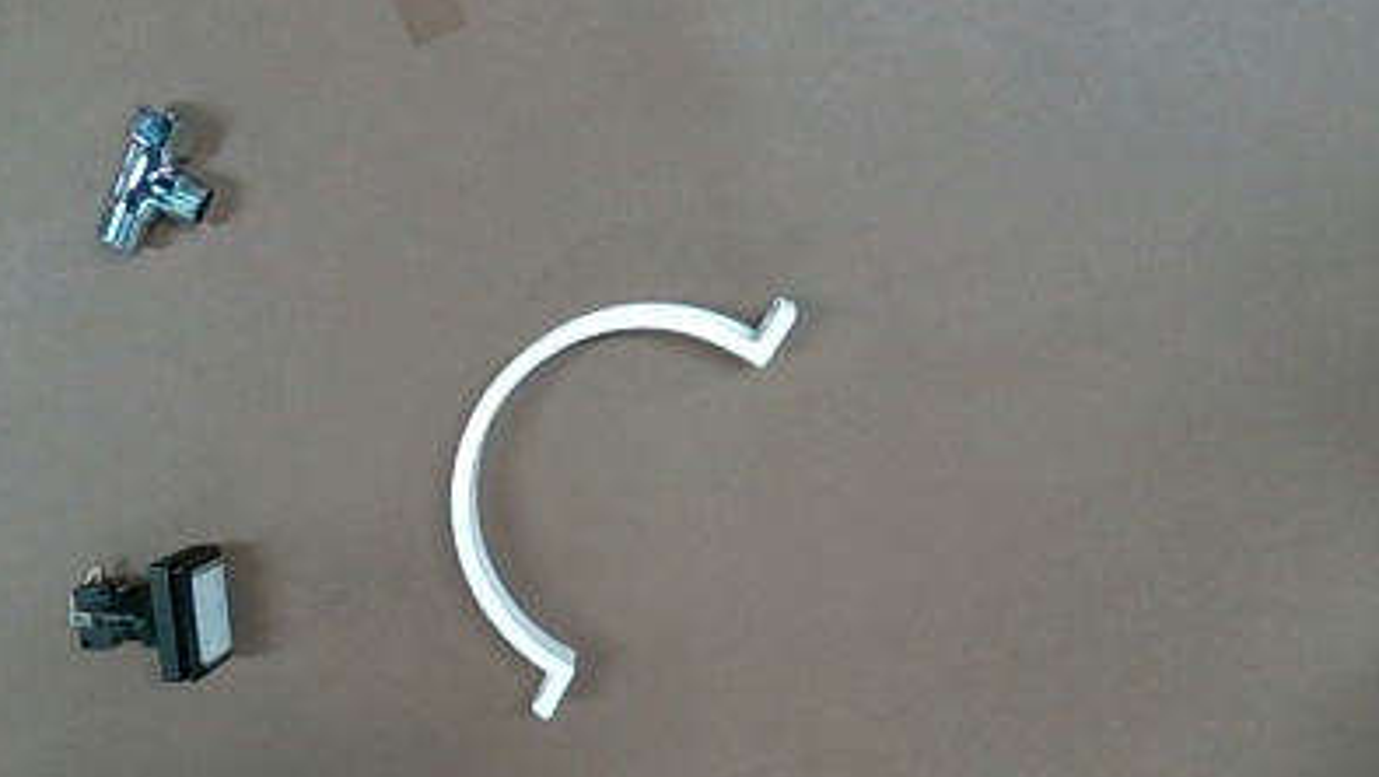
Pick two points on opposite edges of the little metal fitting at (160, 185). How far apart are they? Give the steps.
Physical span ≈ 3.9 cm
Edge pixels: (116, 172), (213, 202)
Span in pixels = √((213 − 116)² + (202 − 172)²) = 102 px
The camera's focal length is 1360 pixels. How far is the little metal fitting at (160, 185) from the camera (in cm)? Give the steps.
Distance from the camera = focal length × physical span / span in pixels = 1360 × 3.9 / 102 = 52.0 cm
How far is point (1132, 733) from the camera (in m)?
0.58
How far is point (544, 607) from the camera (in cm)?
57.4
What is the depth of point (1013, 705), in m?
0.58
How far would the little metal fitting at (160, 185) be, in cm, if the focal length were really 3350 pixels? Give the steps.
Distance from the camera = focal length × physical span / span in pixels = 3350 × 3.9 / 102 = 128.1 cm
